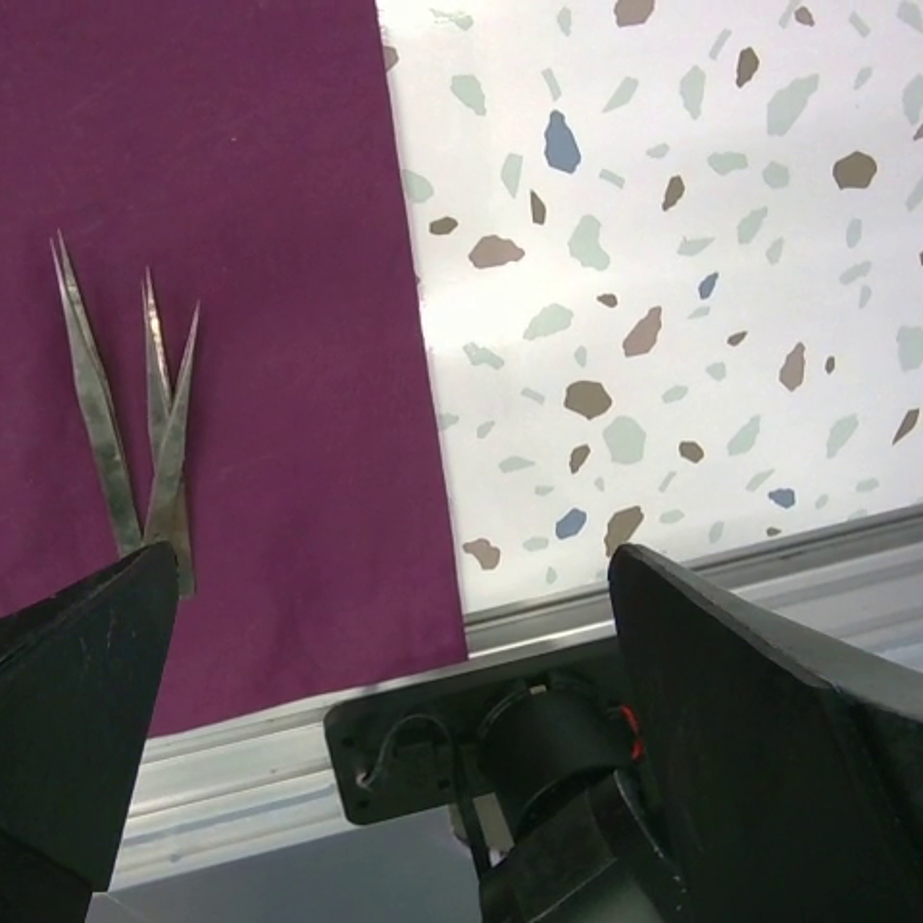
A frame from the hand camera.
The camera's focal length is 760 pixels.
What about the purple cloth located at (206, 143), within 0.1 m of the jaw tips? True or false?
false

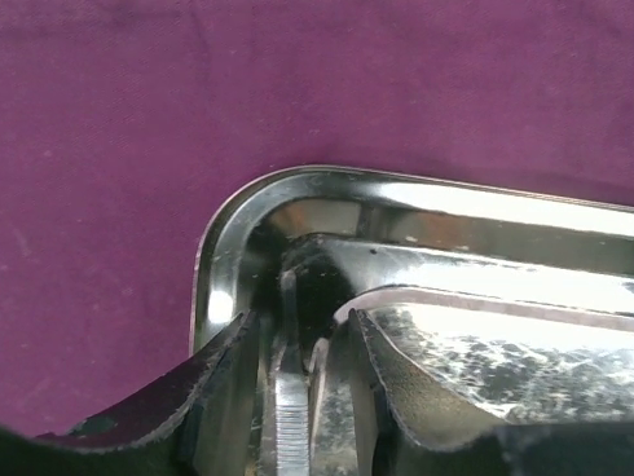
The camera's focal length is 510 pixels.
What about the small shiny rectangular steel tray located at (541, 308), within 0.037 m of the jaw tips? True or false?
false

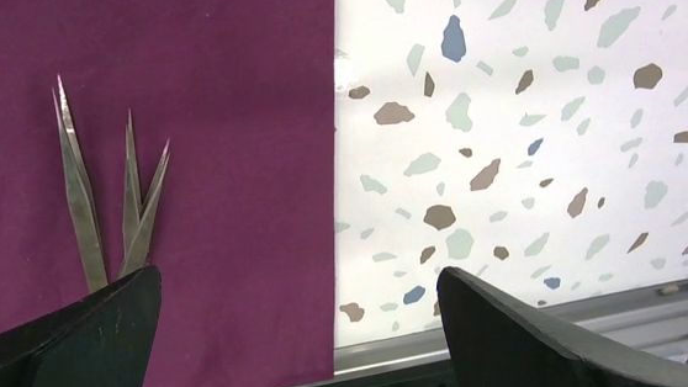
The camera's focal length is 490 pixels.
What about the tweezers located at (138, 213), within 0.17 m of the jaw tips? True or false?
true

